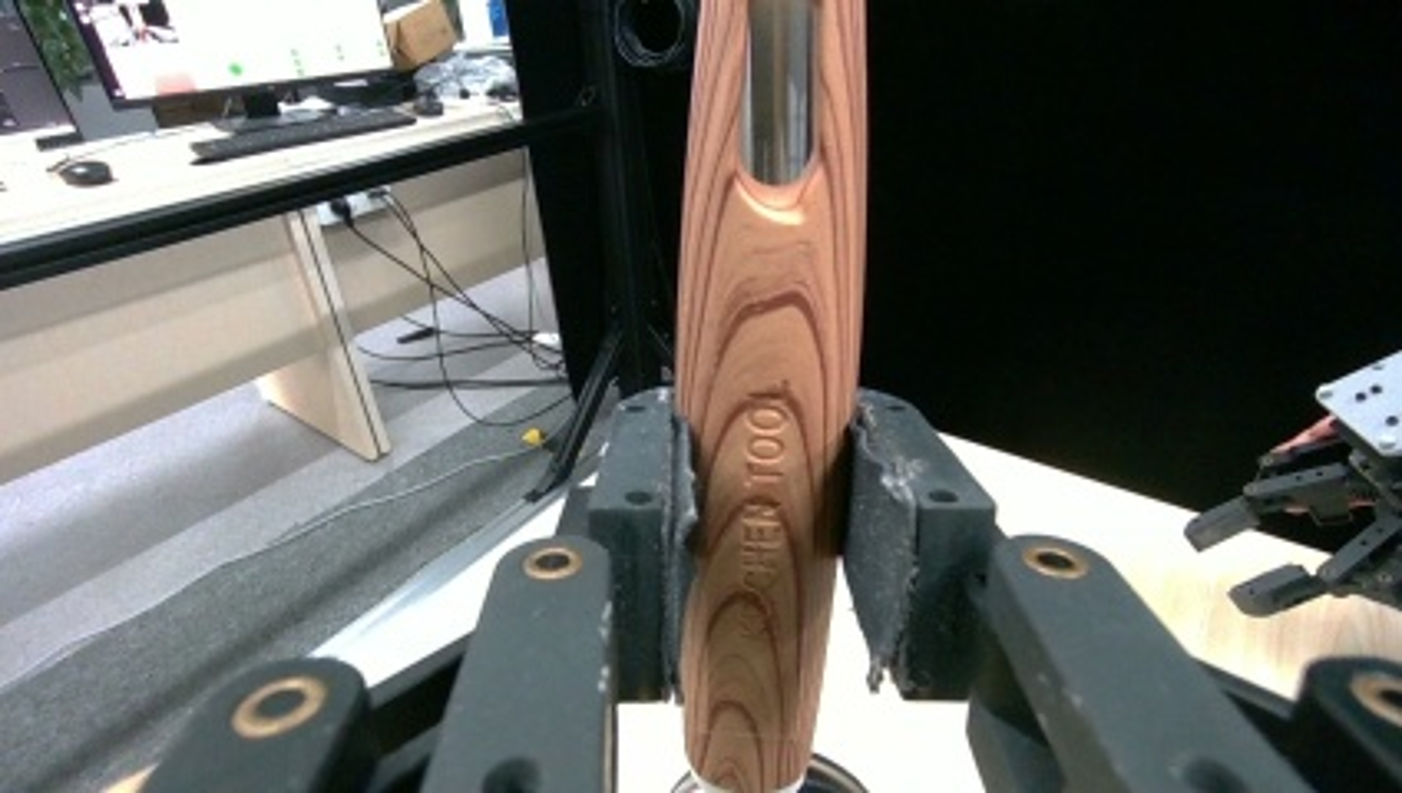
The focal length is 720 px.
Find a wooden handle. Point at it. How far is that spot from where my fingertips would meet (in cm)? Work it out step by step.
Where the fingertips would meet: at (762, 445), depth ≈ 11.4 cm
Wooden handle: at (772, 236), depth ≈ 8.6 cm
Forward = object depth - fingertip depth = 8.6 - 11.4 = -2.8 cm
Right of the fingertips ≈ -0.1 cm
Down from the fingertips ≈ -2.7 cm
Straight-line distance = √(forward² + right² + down²) = √((-2.8)² + (-0.1)² + (-2.7)²) = 3.9 cm
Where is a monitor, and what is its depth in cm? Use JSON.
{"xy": [176, 47], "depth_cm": 120.7}
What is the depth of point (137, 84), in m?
1.180
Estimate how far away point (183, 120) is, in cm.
130.3
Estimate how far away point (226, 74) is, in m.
1.275
